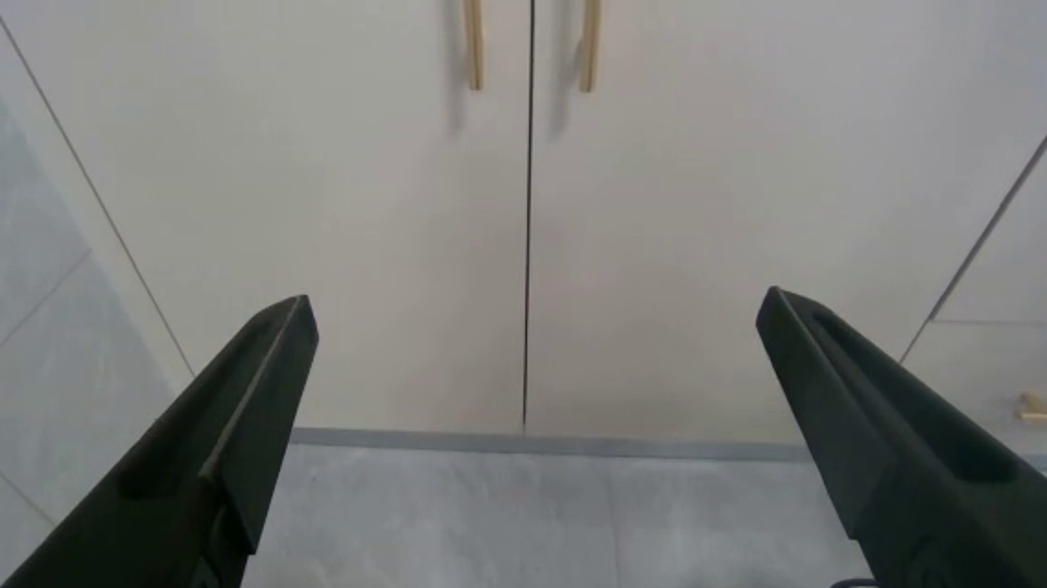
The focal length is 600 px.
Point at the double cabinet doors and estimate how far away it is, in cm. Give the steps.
Pixel: (701, 203)
Endpoints: (113, 221), (988, 221)
Apparent size = 988 − 113 = 875 px
True size ≈ 75.6 cm
Depth = focal length × true size / apparent size = 600 × 75.6 / 875 = 51.8 cm
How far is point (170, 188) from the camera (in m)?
0.500
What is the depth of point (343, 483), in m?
0.795
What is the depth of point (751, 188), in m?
0.486
